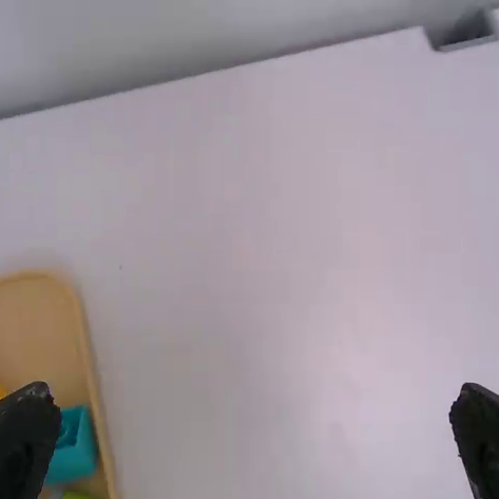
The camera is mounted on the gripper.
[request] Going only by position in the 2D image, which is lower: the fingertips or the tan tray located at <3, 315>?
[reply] the fingertips
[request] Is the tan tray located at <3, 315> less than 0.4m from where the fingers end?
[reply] yes
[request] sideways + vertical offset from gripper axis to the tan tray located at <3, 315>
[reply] left: 0.174m; down: 0.091m
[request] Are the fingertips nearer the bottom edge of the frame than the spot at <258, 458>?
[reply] no
